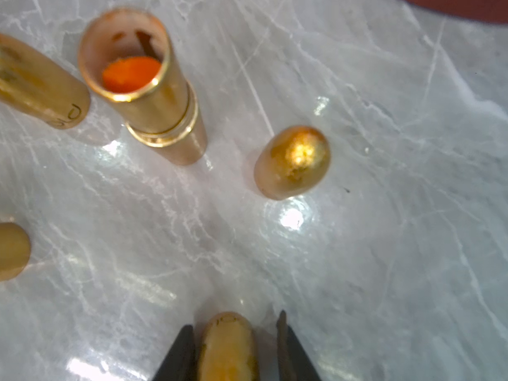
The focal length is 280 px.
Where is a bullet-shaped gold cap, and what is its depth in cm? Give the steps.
Position in the image: (7, 67)
Endpoints: (8, 104), (37, 51)
Size in pixels = √((37 − 8)² + (104 − 51)²) = 60 px
Real size ≈ 1.7 cm
Distance = focal length × real size / size in pixels = 280 × 1.7 / 60 = 7.9 cm
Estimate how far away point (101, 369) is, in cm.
9.8
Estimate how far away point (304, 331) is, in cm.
10.0
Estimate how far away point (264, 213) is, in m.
0.105
